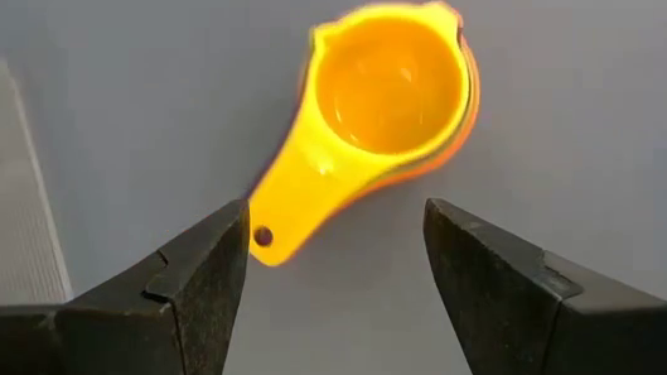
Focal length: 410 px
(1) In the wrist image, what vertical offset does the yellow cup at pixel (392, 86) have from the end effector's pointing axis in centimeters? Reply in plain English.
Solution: Move 1.7 cm up.
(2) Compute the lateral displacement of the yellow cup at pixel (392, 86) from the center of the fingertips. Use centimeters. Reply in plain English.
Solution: Around 2.9 cm right.
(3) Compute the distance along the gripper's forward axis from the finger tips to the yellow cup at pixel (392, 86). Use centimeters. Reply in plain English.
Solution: 10.6 cm in the pointing direction.
